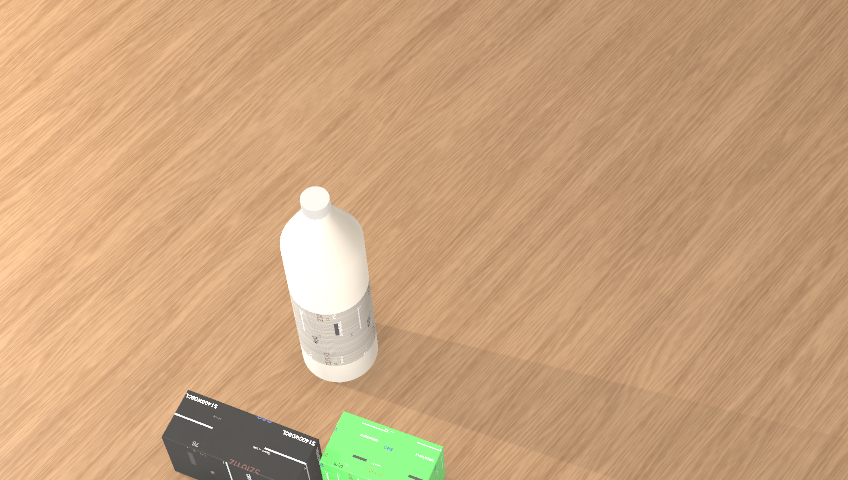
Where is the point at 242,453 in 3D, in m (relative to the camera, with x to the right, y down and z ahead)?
(-0.193, 0.227, 1.729)

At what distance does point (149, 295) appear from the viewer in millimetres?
1943

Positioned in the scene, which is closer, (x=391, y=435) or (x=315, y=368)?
(x=391, y=435)

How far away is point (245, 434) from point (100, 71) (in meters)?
0.624

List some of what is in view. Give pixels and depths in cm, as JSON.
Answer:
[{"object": "box", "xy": [236, 444], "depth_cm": 173.5}]

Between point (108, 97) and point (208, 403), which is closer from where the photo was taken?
point (208, 403)

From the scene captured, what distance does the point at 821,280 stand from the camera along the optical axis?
191.7cm

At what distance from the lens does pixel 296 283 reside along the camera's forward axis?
170.5cm

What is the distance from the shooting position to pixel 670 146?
6.661 ft

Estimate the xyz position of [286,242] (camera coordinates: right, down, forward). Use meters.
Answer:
(-0.142, 0.003, 1.682)

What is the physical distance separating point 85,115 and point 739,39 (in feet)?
2.793

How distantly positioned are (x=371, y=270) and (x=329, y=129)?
21.9 cm

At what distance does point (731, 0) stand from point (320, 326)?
0.768m

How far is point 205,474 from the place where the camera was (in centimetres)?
178.5

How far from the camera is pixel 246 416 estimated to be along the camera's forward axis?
5.750 ft

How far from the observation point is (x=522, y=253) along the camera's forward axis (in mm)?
1954

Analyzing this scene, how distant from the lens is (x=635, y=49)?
211.6 cm

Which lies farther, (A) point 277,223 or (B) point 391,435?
(A) point 277,223
